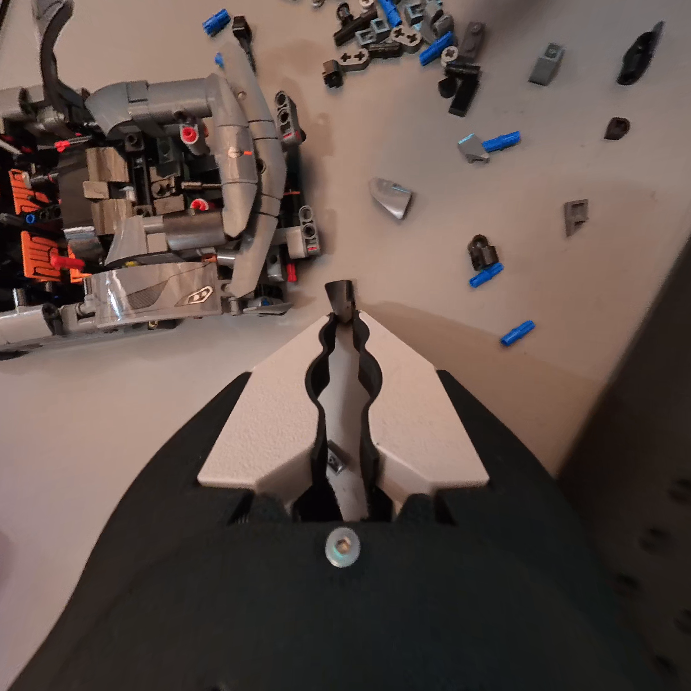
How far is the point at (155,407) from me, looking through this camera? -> The distance between the camera and the point at (155,407) comes out to 17.6 centimeters.
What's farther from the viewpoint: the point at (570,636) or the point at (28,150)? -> Looking at the point at (570,636) and the point at (28,150), the one further back is the point at (28,150).
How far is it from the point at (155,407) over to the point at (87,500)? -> The estimated distance from the point at (87,500) to the point at (155,407) is 7.9 centimeters.
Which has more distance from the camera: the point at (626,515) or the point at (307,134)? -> Looking at the point at (307,134) and the point at (626,515), the one further back is the point at (307,134).
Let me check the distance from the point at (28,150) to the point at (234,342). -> Straight-line distance, the point at (28,150) to the point at (234,342): 13.9 centimeters.
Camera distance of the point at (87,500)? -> From where the picture was taken, the point at (87,500) is about 18.5 centimeters away.
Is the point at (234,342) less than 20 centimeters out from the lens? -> yep
